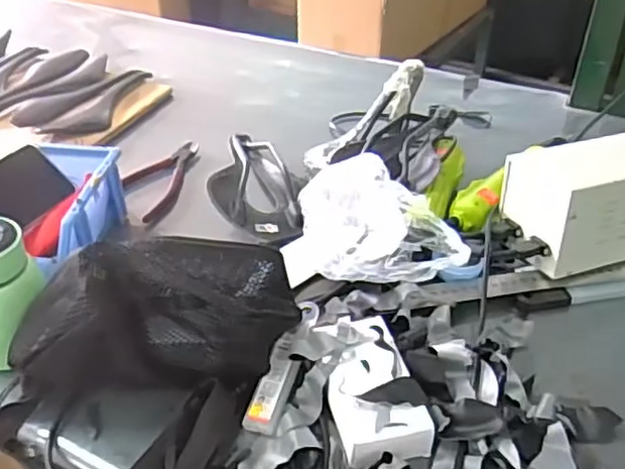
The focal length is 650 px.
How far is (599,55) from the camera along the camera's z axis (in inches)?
35.39

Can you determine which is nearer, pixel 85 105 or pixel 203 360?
pixel 203 360

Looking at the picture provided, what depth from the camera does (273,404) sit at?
0.512 meters

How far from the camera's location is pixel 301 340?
53.9 centimetres

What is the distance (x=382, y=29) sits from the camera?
6.494 ft

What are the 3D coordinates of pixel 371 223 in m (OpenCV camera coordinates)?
(0.053, -0.010, 0.599)

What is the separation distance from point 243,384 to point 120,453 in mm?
108

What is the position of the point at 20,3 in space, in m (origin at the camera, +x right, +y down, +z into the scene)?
(-0.592, -0.468, 1.309)

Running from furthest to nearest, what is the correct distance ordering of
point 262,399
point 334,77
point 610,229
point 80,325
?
point 334,77 → point 610,229 → point 262,399 → point 80,325

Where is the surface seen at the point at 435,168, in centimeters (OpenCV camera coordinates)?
(13.2, -7.0, 71.3)

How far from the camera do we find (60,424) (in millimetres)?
510

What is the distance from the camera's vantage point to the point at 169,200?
0.749 m

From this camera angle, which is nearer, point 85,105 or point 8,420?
point 8,420

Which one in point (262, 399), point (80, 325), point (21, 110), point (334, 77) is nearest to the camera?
point (80, 325)

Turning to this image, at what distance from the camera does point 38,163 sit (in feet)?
2.337

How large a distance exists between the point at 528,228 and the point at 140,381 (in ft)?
1.283

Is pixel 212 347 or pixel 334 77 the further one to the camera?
pixel 334 77

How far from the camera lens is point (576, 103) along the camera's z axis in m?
0.936

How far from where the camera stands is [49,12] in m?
1.290

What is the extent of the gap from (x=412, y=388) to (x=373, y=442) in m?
0.053

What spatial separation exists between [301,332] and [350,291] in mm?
75

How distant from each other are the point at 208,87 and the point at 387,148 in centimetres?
40.9

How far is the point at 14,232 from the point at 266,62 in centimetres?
73.8
